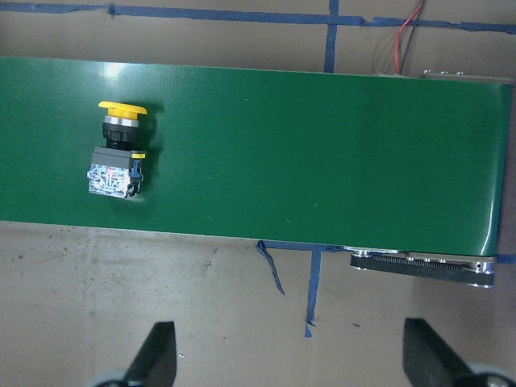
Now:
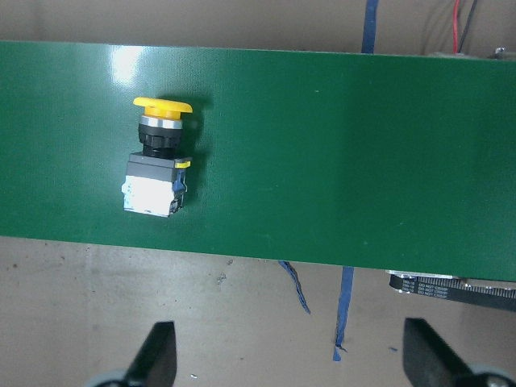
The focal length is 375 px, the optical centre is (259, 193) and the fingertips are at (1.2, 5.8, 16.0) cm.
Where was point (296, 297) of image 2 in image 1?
[272, 281]
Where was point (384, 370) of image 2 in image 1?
[349, 344]
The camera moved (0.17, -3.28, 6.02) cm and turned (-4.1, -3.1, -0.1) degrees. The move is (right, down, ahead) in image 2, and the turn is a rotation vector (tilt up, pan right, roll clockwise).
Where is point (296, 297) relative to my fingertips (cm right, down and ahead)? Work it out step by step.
Match in image 1: (272, 281)
Lens distortion: small
Corrected for the turn = (272, 281) rotated by (4.1, 3.1, 0.1) degrees = (292, 253)
Parallax in y = 253 - 297 = -44 px
Pixels from centre = 253 - 193 = 60 px
Depth = (focal length · move down - pixels from centre · move ahead) / parallax = (375 · (-3.28) - 60 · 6.02) / (-44) = (-1230 - 361.2) / (-44) = -1591.2 / (-44) = 36.2 cm
Right of the camera = (x - centre x) · depth / focal length = (296 - 259) · 36.2 / 375 = 3.6 cm
Down from the camera = (y - centre y) · depth / focal length = (297 - 193) · 36.2 / 375 = 10.0 cm
Offset = (right, down, depth) - fingertips = (3.6, 10.0, 36.2) - (1.2, 5.8, 16.0) = (2.4, 4.2, 20.2) cm
Between the fingers? no
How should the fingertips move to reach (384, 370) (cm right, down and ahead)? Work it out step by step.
Match in image 1: (349, 344)
Lens distortion: small
Corrected for the turn = (349, 344) rotated by (4.1, 3.1, 0.1) degrees = (368, 316)
Parallax in y = 316 - 370 = -54 px
Pixels from centre = 316 - 193 = 123 px
Depth = (focal length · move down - pixels from centre · move ahead) / parallax = (375 · (-3.28) - 123 · 6.02) / (-54) = (-1230 - 740.46) / (-54) = -1970.46 / (-54) = 36.5 cm
Right of the camera = (x - centre x) · depth / focal length = (384 - 259) · 36.5 / 375 = 12.2 cm
Down from the camera = (y - centre y) · depth / focal length = (370 - 193) · 36.5 / 375 = 17.2 cm
Offset = (right, down, depth) - fingertips = (12.2, 17.2, 36.5) - (1.2, 5.8, 16.0) = (11.0, 11.4, 20.5) cm
Between the fingers? no
